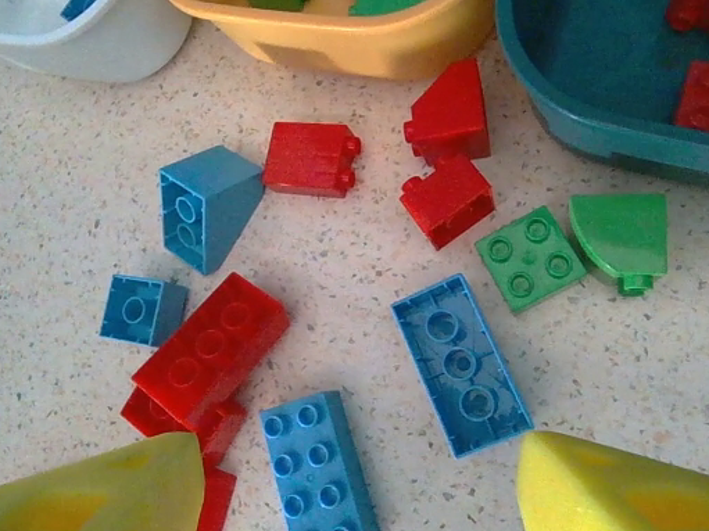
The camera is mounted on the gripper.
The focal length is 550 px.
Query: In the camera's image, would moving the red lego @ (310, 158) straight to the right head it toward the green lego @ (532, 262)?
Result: yes
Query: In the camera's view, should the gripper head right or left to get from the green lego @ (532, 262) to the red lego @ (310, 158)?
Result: left
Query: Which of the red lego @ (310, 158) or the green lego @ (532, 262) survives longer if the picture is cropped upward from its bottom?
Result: the red lego
